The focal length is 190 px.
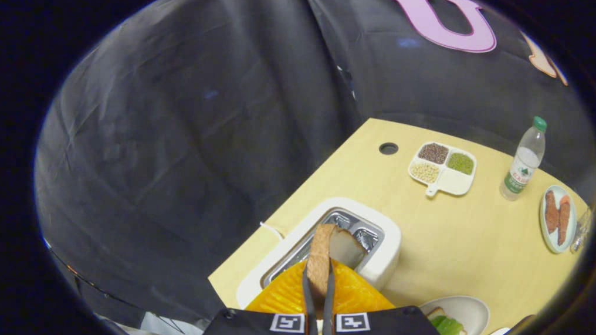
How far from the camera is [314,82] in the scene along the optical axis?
0.65 metres

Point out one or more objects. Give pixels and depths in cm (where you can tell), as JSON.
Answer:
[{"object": "small plate", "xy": [558, 220]}, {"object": "leafy greens", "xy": [448, 328]}, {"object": "clear water bottle", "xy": [522, 161]}, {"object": "white plate", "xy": [471, 310]}, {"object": "divided dish", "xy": [443, 168], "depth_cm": 35.6}, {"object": "pale wooden table", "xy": [457, 246], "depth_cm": 22.9}]

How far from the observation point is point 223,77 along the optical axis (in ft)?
1.76

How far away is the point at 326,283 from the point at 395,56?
0.66 meters

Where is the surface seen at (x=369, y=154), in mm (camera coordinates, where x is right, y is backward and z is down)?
(201, -522, -46)

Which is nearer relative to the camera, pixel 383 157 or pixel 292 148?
pixel 383 157

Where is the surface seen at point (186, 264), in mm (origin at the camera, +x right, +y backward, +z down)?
(-544, -675, 488)

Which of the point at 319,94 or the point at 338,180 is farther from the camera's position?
the point at 319,94

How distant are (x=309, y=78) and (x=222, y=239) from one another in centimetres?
81.5

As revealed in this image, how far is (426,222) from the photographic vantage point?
0.30 metres

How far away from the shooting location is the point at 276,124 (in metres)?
0.69

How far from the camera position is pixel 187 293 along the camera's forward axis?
68.4 cm

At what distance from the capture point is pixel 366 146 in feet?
1.83

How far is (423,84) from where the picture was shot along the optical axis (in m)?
0.45

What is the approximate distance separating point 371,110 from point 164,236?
3.342 feet

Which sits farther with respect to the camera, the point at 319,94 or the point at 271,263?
the point at 319,94

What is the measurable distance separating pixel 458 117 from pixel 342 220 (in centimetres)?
56.3

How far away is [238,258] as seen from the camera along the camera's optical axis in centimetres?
41.8
